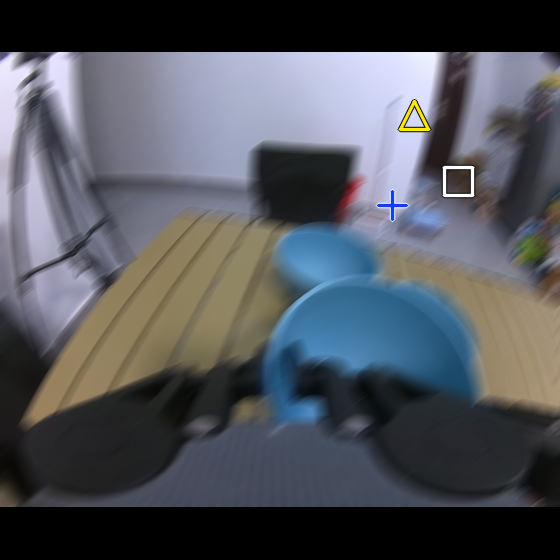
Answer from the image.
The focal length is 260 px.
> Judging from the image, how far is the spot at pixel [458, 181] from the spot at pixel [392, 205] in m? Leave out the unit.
2.367
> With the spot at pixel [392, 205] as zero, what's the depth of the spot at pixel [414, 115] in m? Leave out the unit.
-0.427
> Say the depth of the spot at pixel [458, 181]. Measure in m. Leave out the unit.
2.860
